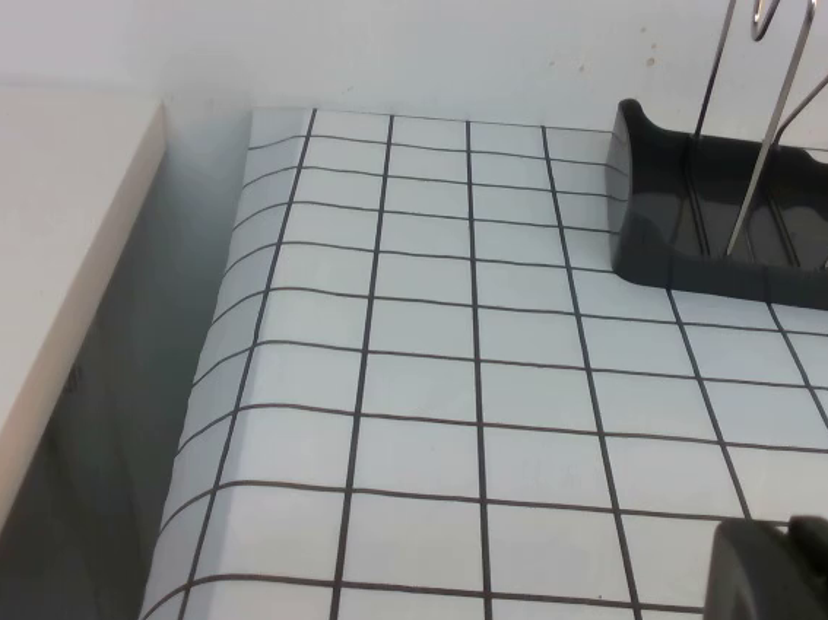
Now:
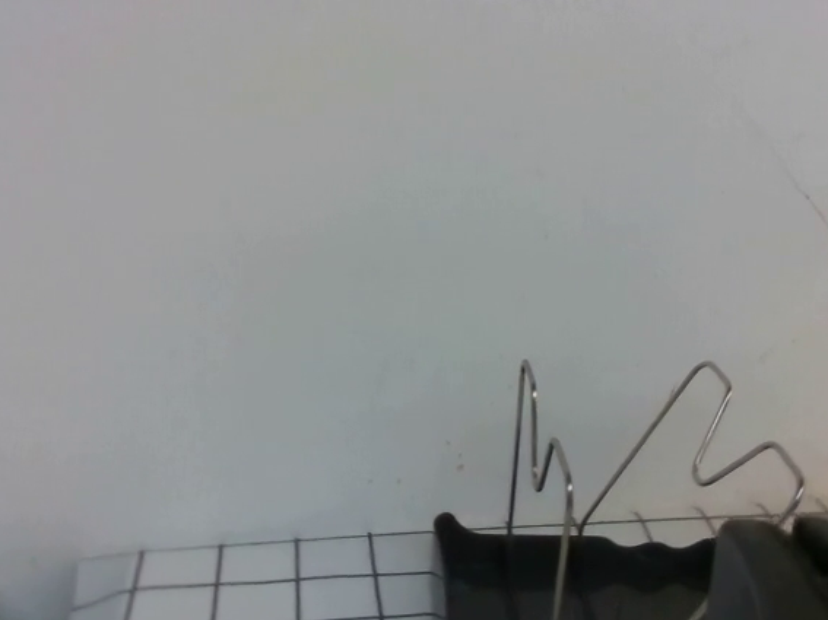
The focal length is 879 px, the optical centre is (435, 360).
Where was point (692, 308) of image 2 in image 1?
out of view
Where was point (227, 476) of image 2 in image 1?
[406, 33]
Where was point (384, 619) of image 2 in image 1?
[557, 193]
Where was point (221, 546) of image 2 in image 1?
[392, 115]
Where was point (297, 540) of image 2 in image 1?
[468, 121]
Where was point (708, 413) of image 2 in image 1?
out of view
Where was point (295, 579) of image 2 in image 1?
[466, 151]
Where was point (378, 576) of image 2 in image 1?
[551, 160]
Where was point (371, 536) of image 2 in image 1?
[545, 128]
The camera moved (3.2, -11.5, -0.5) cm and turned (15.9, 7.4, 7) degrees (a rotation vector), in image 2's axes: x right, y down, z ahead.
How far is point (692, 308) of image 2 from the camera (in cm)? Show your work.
Match in image 1: out of view, so can't triangulate
Depth ≈ 59.5 cm
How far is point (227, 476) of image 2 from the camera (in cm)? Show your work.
Match in image 1: (406, 33)
Lens distortion: small
Corrected for the turn = (406, 33) rotated by (-15.9, -7.4, -7) degrees = (272, 300)
Shift in y = 300 − 476 = -176 px
Pixels from centre = 300 − 360 = -60 px
Depth = (focal length × move down − pixels from centre × move ahead) / shift = (879 × (-11.5) − (-60) × (-0.5)) / (-176) = (-10108.5 − 30) / (-176) = -10138.5 / (-176) = 57.6 cm
